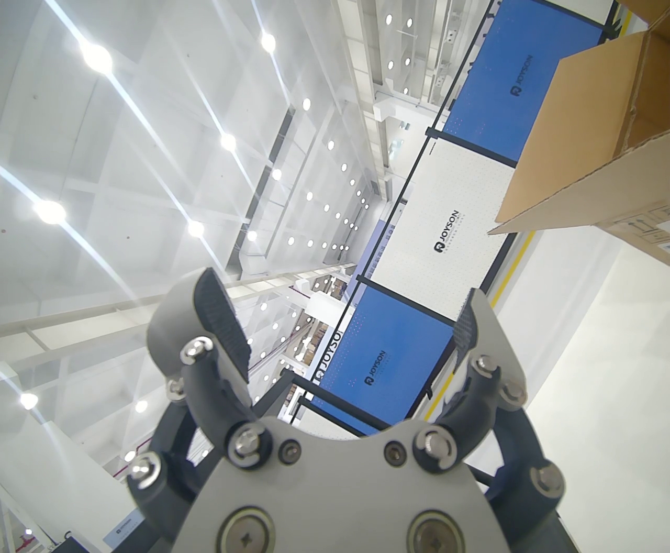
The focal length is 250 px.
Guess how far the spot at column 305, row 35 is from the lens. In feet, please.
23.6
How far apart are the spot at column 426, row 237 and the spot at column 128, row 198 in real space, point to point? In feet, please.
21.2
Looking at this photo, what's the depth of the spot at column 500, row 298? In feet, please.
6.7
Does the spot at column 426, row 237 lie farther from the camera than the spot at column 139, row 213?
no
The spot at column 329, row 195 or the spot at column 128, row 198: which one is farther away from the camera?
spot at column 329, row 195
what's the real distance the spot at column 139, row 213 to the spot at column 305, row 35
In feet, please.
23.1
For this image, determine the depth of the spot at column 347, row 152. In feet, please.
39.0
